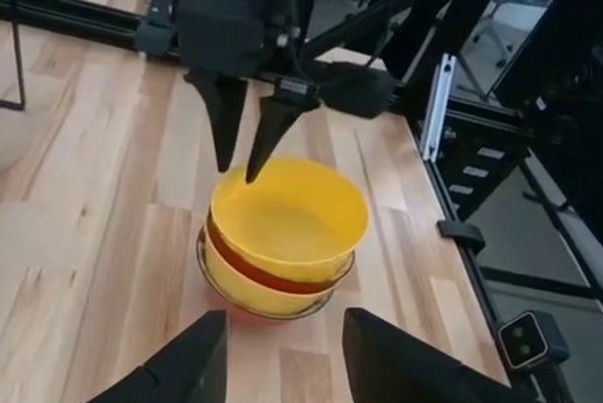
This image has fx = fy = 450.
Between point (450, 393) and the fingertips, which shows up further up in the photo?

In the photo, the fingertips appear further up.

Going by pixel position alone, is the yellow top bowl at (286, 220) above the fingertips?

Yes.

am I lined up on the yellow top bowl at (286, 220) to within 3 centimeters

no

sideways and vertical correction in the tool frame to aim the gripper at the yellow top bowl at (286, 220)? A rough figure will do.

The gripper should go 0.02 meters to the right and 0.04 meters down.

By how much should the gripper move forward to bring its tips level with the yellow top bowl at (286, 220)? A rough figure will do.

0.25 meters in the pointing direction.

